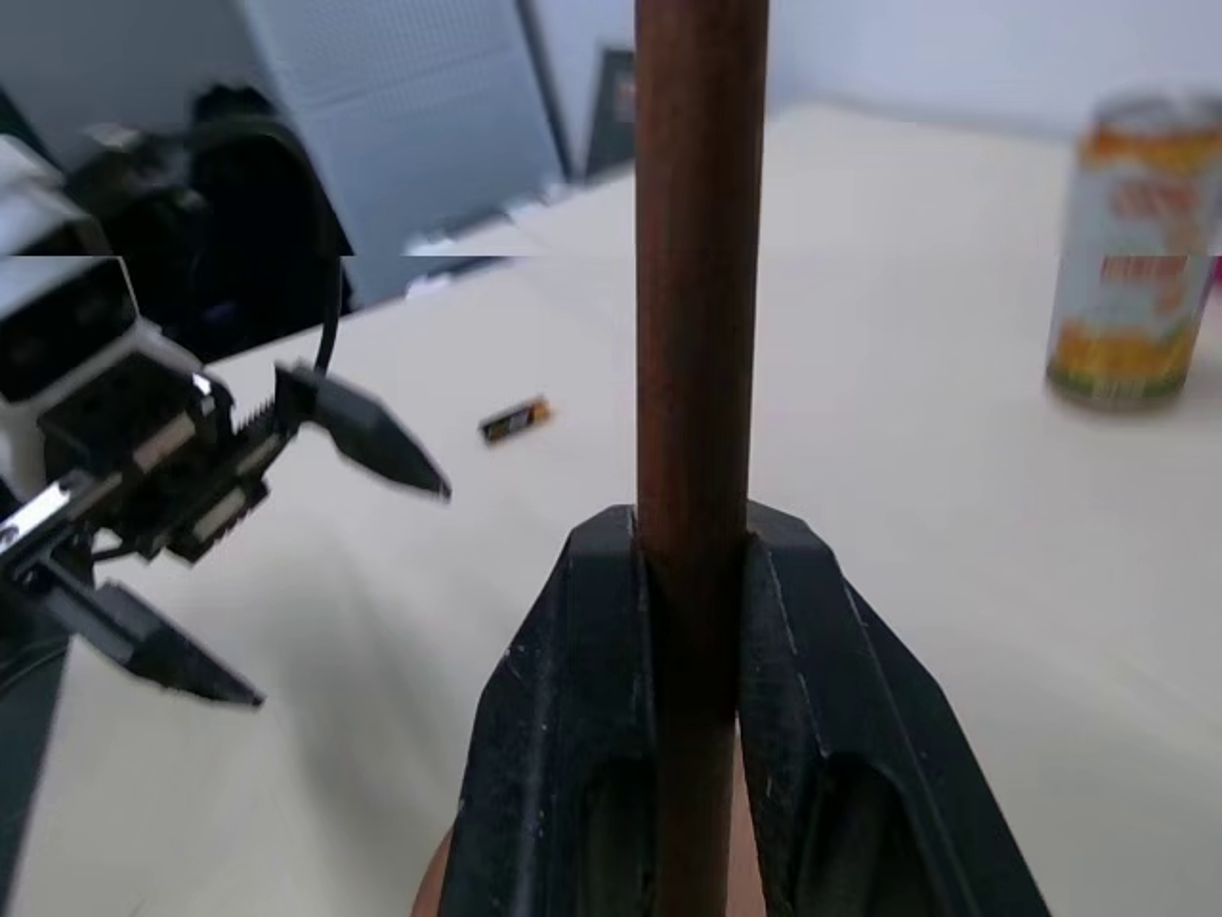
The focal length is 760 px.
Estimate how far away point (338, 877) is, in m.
0.27
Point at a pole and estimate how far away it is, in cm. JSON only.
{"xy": [701, 48], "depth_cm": 6.9}
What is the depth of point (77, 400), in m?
0.22
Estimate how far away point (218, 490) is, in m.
0.26
